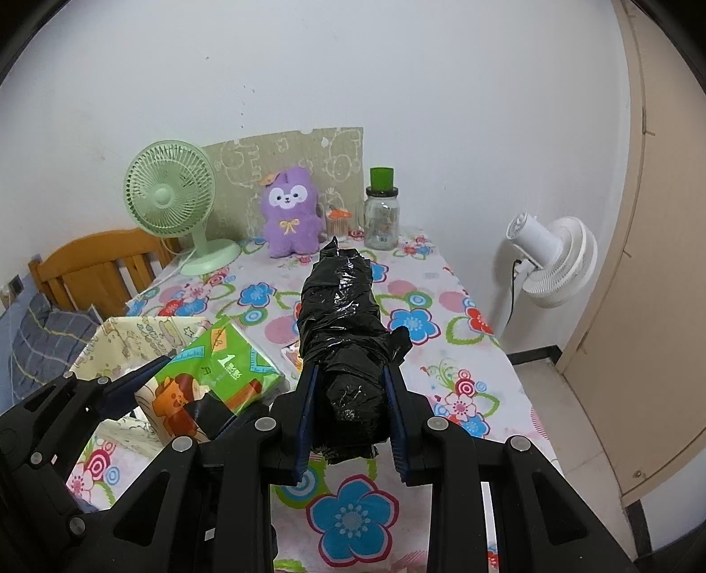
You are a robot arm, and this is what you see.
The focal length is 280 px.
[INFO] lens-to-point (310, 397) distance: 9.2 centimeters
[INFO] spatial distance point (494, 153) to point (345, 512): 84.5 centimeters
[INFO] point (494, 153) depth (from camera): 64.2 centimeters
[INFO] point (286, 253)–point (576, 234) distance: 75.5 centimeters
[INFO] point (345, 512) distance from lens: 18.7 centimeters
